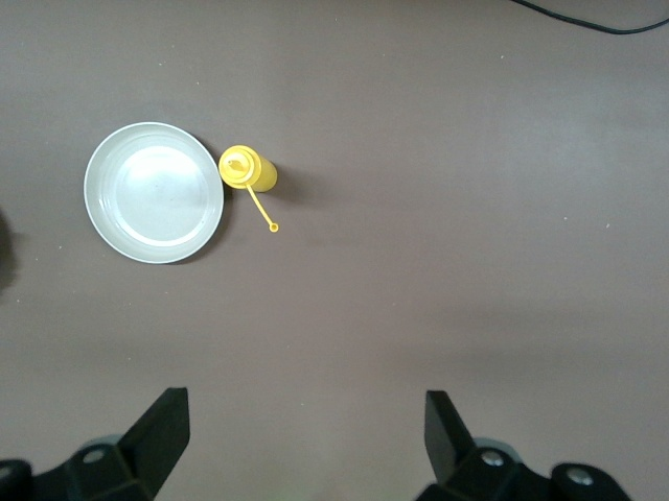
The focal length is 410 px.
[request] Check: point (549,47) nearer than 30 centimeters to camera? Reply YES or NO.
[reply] NO
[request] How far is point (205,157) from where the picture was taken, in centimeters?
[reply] 57
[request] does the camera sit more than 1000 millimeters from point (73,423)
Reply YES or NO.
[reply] NO
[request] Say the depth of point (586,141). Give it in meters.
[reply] 0.58
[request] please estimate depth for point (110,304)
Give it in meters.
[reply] 0.62
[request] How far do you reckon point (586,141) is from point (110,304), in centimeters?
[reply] 75
